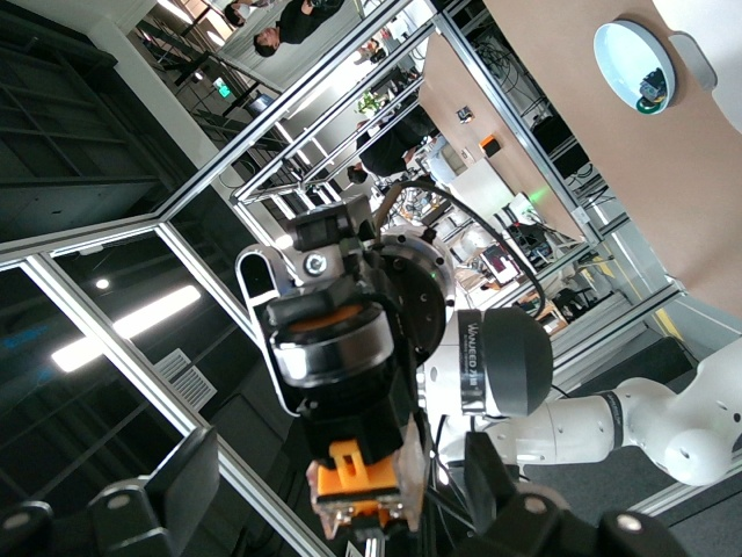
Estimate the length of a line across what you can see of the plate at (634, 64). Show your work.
Real span ≈ 17.6 cm
Opposite edges: (607, 23), (664, 108)
Apparent span = √((664 − 607)² + (108 − 23)²) = 102 px
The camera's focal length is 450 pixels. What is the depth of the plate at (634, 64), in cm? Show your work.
Distance = focal length × real span / apparent span = 450 × 17.6 / 102 = 77.6 cm
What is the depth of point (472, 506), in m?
0.134
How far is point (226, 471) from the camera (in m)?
1.013
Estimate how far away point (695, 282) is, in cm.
122.7
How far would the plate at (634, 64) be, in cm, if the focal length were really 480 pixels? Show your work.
Distance = focal length × real span / apparent span = 480 × 17.6 / 102 = 82.8 cm
